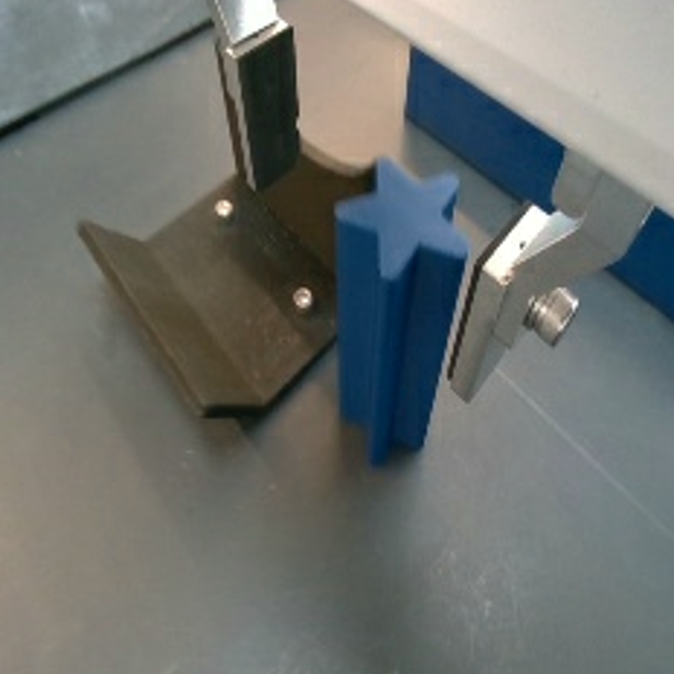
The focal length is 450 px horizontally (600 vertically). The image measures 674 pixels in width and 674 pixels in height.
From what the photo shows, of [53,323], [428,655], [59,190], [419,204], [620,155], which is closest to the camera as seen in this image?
[620,155]

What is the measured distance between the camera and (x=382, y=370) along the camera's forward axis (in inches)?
6.60

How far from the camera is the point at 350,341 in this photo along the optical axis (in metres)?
0.185

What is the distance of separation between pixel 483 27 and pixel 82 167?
1.069 feet

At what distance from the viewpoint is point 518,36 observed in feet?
0.226

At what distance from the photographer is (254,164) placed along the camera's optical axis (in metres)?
0.168

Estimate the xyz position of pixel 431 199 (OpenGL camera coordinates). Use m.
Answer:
(0.031, 0.034, -0.150)

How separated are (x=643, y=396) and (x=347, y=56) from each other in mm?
291

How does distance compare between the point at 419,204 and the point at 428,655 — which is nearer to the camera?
the point at 419,204

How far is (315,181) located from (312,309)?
2.02 inches

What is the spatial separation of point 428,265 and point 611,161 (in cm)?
8.1

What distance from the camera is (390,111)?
344 mm

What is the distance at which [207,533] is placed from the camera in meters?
0.202

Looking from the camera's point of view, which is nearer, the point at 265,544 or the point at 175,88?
the point at 265,544

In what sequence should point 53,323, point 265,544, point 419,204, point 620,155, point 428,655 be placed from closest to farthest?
point 620,155 < point 419,204 < point 428,655 < point 265,544 < point 53,323

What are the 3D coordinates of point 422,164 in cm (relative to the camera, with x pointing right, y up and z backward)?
(6.0, 9.0, -31.5)

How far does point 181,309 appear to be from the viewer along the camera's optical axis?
241 millimetres

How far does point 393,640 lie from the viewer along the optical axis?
0.595 ft

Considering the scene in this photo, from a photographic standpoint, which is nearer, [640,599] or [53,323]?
[640,599]

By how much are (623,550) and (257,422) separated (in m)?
0.172

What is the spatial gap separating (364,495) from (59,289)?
0.203 meters

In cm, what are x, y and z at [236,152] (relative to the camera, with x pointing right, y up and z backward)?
(-6.4, 8.8, -28.9)

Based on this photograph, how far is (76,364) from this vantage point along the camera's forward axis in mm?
245
